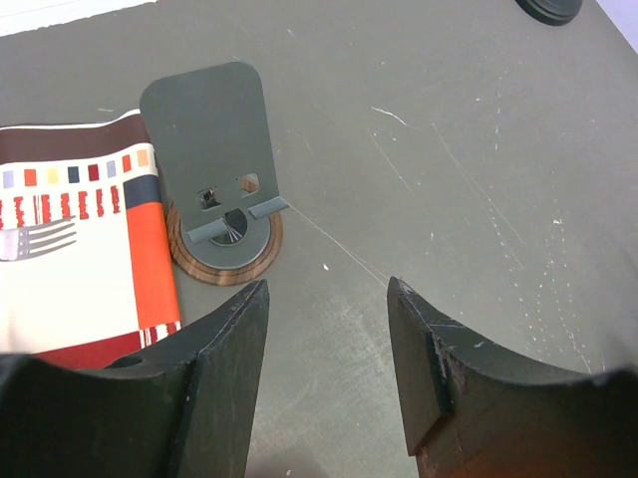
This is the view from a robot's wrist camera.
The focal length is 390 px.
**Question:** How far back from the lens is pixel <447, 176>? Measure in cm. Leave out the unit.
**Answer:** 40.2

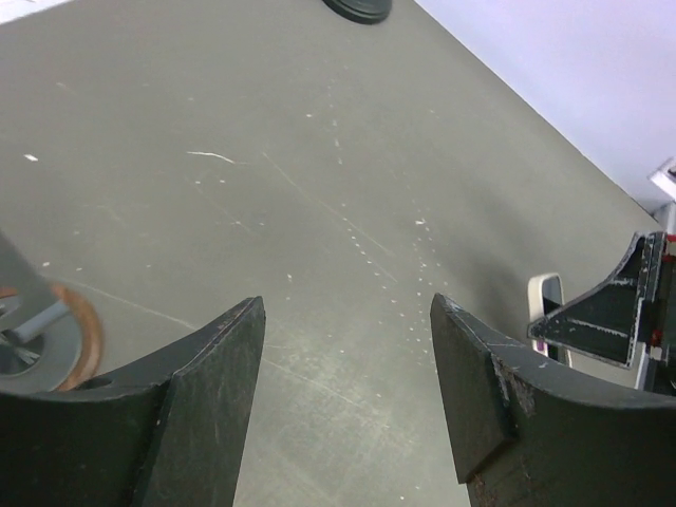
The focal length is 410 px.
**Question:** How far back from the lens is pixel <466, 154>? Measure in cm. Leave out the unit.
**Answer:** 51.5

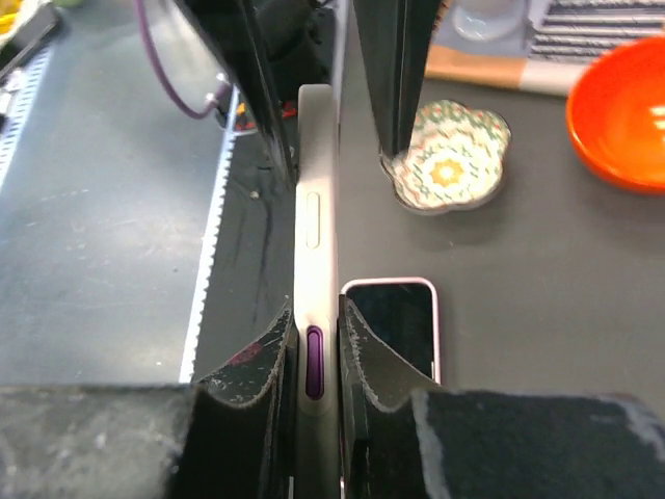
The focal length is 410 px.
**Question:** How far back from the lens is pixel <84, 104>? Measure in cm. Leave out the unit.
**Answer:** 54.1

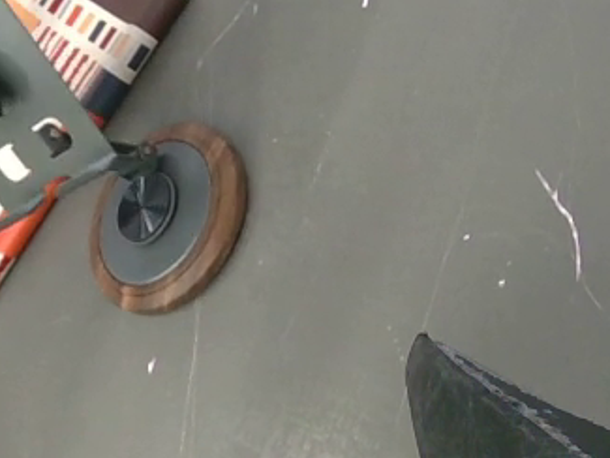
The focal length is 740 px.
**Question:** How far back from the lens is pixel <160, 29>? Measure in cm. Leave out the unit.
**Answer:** 38.7

